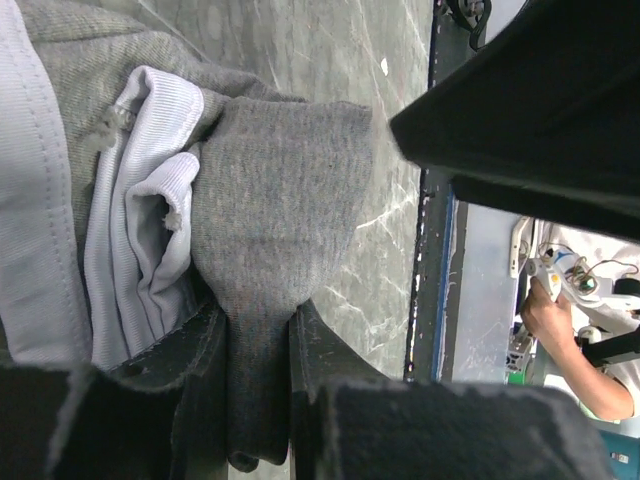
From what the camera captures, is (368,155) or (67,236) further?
(368,155)

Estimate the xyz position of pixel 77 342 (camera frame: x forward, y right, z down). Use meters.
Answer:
(0.101, -0.059, 0.025)

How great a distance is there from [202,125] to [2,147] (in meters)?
0.047

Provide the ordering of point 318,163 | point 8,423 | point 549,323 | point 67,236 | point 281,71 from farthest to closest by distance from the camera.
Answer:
1. point 549,323
2. point 281,71
3. point 318,163
4. point 67,236
5. point 8,423

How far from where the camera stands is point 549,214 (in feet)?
0.450

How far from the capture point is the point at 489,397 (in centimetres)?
3.4

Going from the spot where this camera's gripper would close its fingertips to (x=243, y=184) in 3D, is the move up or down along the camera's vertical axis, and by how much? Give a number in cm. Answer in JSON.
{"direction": "up", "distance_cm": 3.2}

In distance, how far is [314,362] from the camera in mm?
80

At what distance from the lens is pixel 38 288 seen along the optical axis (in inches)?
3.47

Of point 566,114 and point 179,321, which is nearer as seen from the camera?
point 566,114

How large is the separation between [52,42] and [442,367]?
15.36 inches

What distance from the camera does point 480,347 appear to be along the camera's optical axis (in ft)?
1.817

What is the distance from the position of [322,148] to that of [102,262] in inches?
2.41

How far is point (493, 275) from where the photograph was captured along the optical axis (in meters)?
0.583

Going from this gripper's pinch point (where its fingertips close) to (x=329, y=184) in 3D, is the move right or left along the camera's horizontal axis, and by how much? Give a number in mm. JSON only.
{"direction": "right", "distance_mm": 21}

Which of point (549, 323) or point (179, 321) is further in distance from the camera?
point (549, 323)

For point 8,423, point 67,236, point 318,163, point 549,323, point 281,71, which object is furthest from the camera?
point 549,323

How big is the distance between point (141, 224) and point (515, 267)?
0.675 m

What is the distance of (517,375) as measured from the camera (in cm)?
82.9

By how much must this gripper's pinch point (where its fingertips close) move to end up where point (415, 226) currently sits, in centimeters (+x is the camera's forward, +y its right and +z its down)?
(17.0, 8.7, -2.8)

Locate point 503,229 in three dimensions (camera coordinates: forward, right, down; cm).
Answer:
(61.0, 24.9, -1.4)

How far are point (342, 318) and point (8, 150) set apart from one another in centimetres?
18.6

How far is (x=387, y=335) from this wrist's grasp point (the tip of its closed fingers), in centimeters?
16.7

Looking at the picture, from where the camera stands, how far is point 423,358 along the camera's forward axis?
0.366 meters

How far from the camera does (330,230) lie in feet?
0.382

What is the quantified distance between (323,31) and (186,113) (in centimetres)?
11.4

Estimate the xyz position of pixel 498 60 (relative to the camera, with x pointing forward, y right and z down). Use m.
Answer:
(0.100, 0.040, -0.040)
